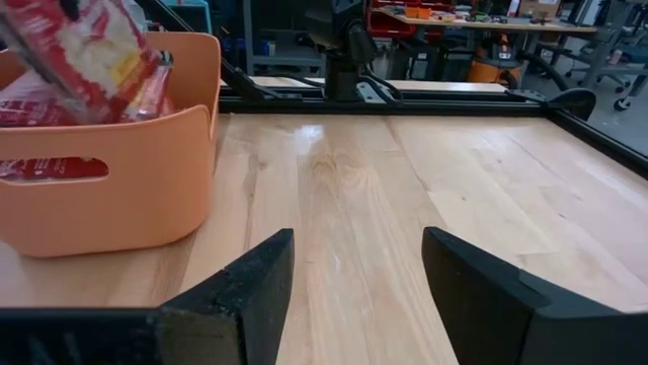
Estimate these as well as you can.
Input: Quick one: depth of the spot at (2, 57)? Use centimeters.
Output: I'd say 28.7 centimeters.
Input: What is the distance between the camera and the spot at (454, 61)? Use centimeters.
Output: Maybe 259.3 centimeters.
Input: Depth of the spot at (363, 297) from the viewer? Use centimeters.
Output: Roughly 24.3 centimeters from the viewpoint.
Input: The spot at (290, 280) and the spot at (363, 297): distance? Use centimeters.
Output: Estimated: 16.2 centimeters.
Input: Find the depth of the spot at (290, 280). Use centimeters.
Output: The spot at (290, 280) sits about 9.6 centimeters away.
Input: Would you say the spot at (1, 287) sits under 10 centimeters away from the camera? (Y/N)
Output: N
